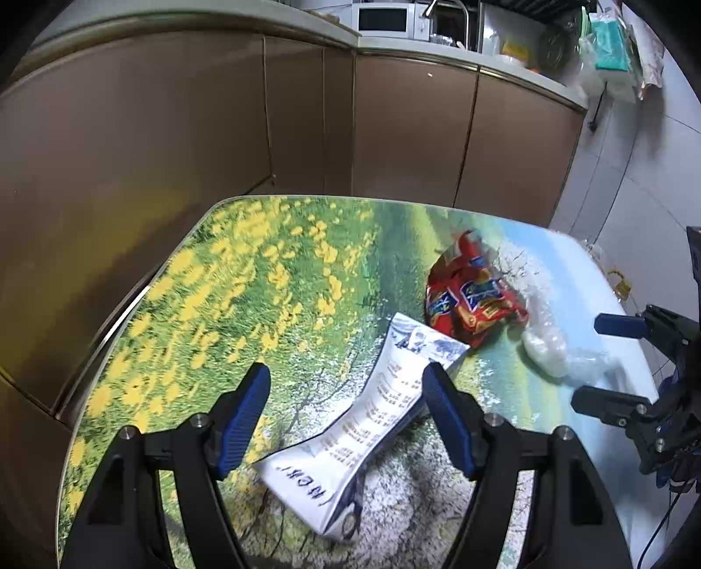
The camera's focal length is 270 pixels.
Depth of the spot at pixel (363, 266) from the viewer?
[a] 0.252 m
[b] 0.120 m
[a] 0.252 m
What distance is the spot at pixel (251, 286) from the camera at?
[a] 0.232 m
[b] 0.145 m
[a] 0.232 m
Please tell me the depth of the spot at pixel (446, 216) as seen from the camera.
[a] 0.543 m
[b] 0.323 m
[b] 0.323 m
